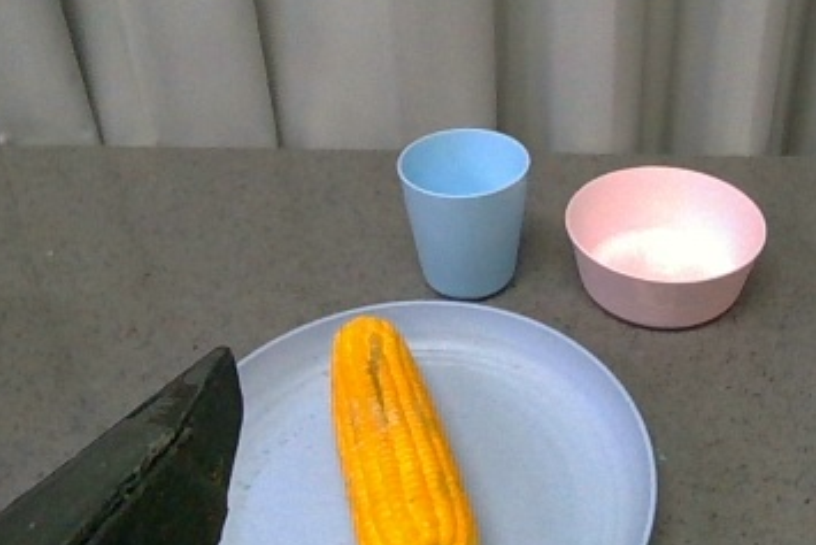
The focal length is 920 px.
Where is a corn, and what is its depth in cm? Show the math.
Position in the image: (403, 481)
Opposite edges: (346, 478), (450, 447)
Size in pixels = sqrt((450 - 346)^2 + (478 - 447)^2) = 109 px
Actual size: about 4.5 cm
Depth = focal length * actual size / size in pixels = 920 * 4.5 / 109 = 38.0 cm
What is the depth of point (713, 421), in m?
0.47
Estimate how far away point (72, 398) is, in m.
0.49
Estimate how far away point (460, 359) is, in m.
0.50
